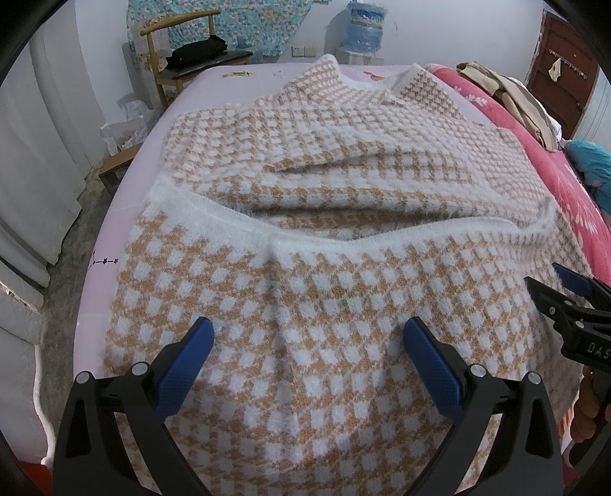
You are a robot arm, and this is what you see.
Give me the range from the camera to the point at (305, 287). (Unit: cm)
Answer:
11.4
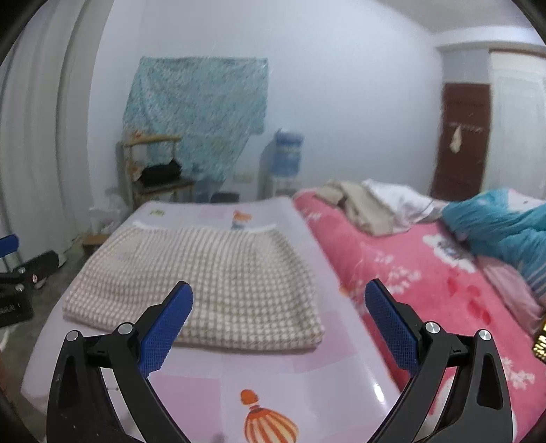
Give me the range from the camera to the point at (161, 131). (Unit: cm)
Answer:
156.0
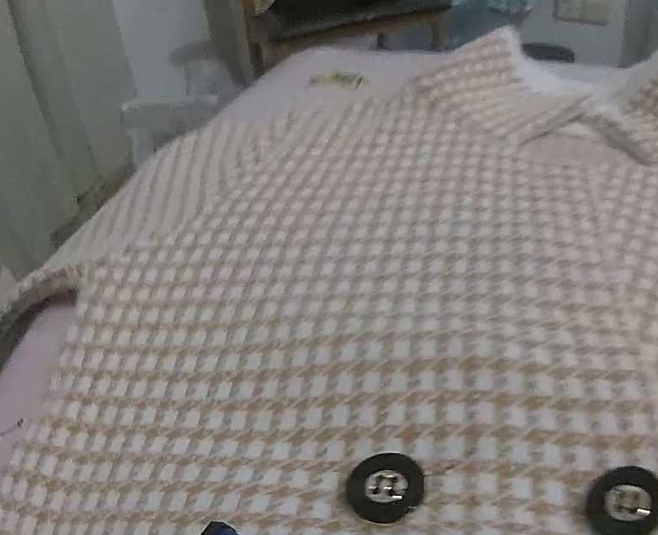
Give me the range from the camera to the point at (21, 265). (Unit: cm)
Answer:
122.1
